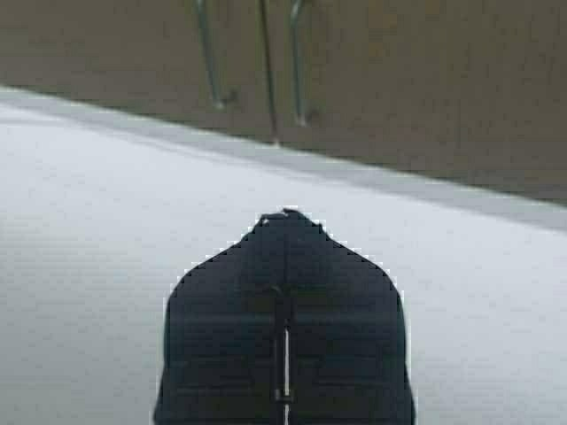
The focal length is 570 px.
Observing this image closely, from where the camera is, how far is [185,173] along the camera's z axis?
0.935 meters

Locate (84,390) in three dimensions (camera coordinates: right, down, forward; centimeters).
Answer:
(-25.3, 21.8, 64.3)

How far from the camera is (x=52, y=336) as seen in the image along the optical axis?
0.701m

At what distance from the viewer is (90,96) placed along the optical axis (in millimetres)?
575

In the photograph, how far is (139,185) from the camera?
0.915 m

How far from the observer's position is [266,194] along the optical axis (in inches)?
35.23

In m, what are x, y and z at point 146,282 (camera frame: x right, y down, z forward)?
(-0.216, 0.113, 0.761)

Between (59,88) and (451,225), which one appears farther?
(451,225)

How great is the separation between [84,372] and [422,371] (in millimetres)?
392

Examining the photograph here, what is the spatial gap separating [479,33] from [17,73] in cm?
47.5

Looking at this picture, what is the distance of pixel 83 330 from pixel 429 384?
1.386ft

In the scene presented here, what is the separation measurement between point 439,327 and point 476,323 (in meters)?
0.046

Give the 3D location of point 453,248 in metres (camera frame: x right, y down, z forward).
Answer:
(0.204, 0.070, 0.800)

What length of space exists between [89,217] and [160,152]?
18.0 cm

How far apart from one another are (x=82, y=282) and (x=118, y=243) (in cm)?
7.9

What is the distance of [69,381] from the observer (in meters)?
0.652

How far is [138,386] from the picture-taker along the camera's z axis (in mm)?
646

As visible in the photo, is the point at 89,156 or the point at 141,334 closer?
the point at 141,334

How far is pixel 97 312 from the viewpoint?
725mm

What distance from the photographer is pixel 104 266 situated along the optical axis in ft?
2.574
